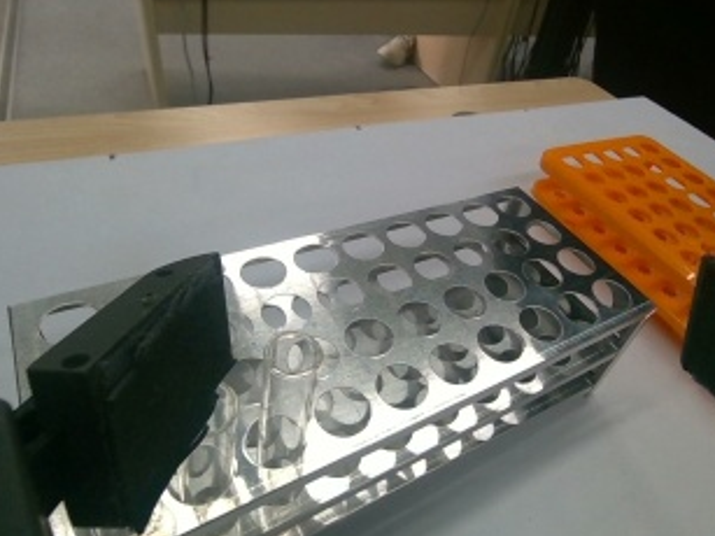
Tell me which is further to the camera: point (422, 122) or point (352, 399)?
point (422, 122)

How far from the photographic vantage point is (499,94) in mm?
597

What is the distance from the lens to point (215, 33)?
4.721 feet

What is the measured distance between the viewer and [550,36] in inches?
55.54

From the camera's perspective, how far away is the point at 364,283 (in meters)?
0.213

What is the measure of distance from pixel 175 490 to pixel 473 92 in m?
0.556

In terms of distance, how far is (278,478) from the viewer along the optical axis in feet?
0.503

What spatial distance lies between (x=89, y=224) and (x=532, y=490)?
0.299 metres

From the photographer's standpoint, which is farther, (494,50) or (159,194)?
(494,50)

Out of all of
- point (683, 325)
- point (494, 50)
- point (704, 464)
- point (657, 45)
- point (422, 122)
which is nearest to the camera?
point (704, 464)

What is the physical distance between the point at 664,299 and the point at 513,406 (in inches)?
6.19

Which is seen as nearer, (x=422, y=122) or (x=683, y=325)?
(x=683, y=325)

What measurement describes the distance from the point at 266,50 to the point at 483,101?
183.5 cm

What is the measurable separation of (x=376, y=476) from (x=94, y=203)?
0.873ft

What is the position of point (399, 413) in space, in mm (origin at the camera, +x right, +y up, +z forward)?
(15, -50, 172)

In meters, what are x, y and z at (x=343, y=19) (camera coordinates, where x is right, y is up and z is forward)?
(-0.039, 0.747, 1.529)

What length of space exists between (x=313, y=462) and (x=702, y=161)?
1.745ft

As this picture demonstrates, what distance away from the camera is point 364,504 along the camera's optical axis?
0.206m

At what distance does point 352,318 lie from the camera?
0.198 meters

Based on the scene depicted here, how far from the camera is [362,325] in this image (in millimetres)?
197

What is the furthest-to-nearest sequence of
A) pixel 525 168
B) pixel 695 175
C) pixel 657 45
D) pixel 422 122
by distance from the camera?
1. pixel 657 45
2. pixel 422 122
3. pixel 525 168
4. pixel 695 175

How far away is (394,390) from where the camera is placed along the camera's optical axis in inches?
7.08

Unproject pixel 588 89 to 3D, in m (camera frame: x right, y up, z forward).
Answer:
(0.306, 0.236, 0.643)
